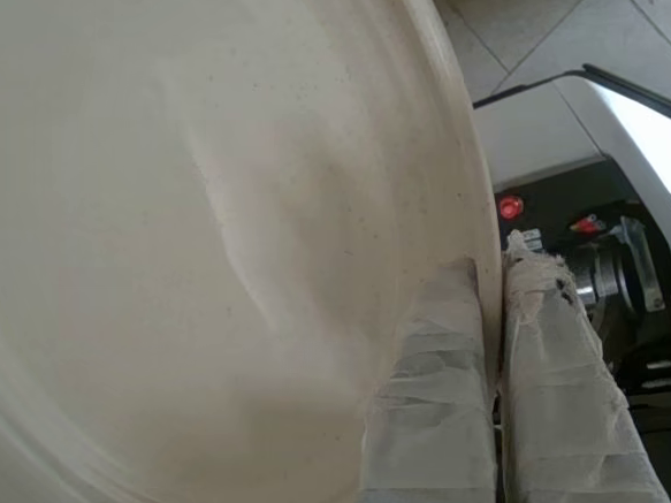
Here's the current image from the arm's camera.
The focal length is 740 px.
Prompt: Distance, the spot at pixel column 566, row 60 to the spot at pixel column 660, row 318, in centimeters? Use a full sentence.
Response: Taking depth into account, the spot at pixel column 566, row 60 and the spot at pixel column 660, row 318 are 37.7 cm apart.

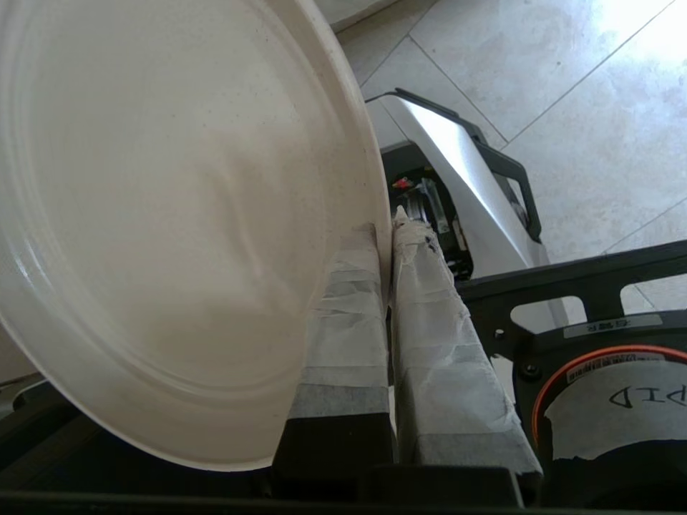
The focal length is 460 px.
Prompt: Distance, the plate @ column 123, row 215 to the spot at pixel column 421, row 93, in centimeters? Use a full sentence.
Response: Taking depth into account, the plate @ column 123, row 215 and the spot at pixel column 421, row 93 are 94.3 cm apart.

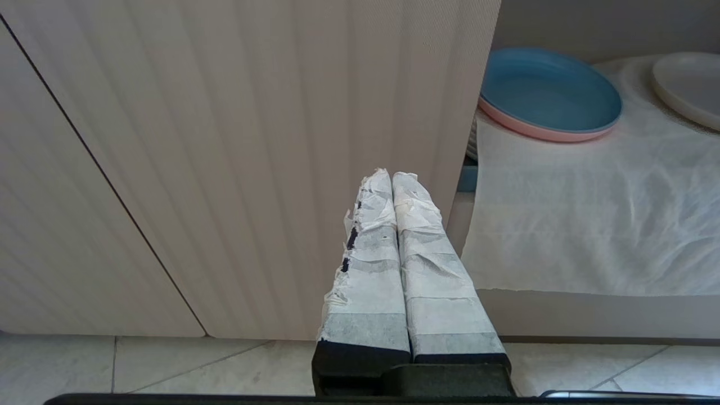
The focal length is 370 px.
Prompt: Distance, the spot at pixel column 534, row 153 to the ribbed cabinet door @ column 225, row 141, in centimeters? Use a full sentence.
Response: Taking depth into account, the spot at pixel column 534, row 153 and the ribbed cabinet door @ column 225, row 141 are 35.0 cm apart.

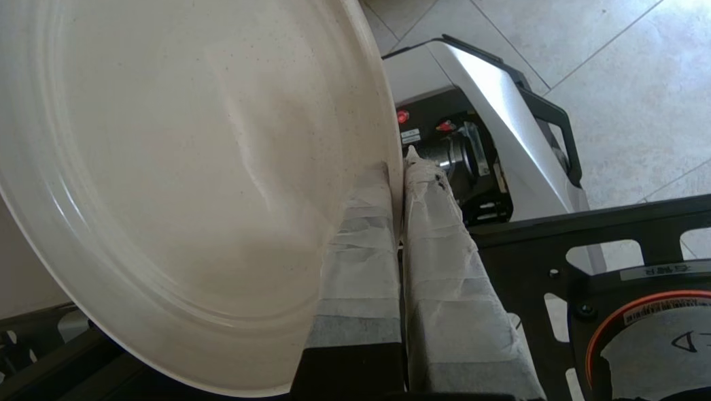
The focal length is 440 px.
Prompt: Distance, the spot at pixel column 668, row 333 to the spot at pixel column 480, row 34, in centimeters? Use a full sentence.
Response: Taking depth into account, the spot at pixel column 668, row 333 and the spot at pixel column 480, row 34 are 94.2 cm apart.

